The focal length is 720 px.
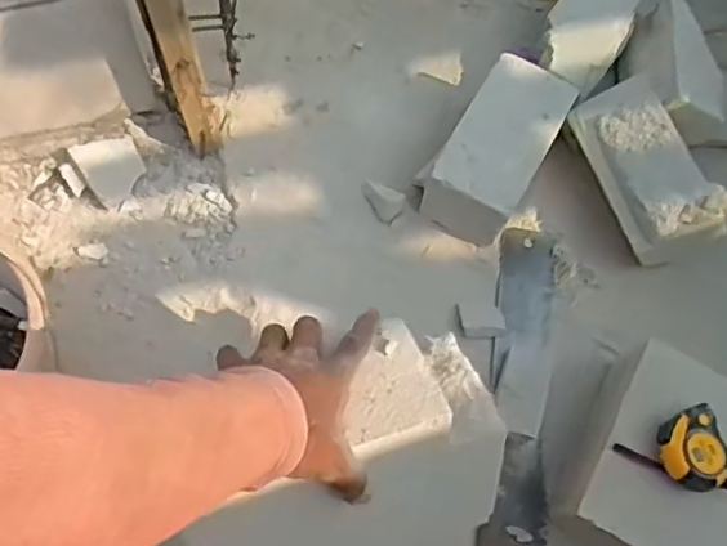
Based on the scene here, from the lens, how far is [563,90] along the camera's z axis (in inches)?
32.73

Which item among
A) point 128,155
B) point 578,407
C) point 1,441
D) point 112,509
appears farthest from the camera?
point 128,155

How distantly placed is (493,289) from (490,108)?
0.204m

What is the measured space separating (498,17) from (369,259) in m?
0.393

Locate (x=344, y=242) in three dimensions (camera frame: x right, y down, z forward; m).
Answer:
(-0.022, -0.035, 0.840)

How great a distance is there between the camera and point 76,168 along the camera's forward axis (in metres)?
0.855

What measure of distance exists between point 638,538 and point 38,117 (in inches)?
30.02

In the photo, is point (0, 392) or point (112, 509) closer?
point (0, 392)

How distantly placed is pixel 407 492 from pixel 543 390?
0.577 feet

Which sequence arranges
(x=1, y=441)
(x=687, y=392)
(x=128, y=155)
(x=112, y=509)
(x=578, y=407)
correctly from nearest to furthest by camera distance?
1. (x=1, y=441)
2. (x=112, y=509)
3. (x=687, y=392)
4. (x=578, y=407)
5. (x=128, y=155)

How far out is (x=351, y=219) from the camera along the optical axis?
0.848 m

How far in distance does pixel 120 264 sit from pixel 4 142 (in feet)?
0.647

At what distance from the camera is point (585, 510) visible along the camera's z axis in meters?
0.670

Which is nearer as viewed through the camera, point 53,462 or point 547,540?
point 53,462

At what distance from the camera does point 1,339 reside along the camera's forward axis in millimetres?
767

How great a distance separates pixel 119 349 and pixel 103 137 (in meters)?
0.259

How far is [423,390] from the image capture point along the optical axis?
0.515 metres

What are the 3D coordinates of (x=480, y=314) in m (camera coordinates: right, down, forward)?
(0.131, 0.047, 0.813)

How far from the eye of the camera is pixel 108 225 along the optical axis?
0.860 metres

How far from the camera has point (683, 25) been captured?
88.8 centimetres

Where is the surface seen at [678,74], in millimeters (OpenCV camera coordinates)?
(366, -232, 843)

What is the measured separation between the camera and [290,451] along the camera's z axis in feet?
1.385

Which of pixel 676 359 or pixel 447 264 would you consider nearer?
pixel 676 359
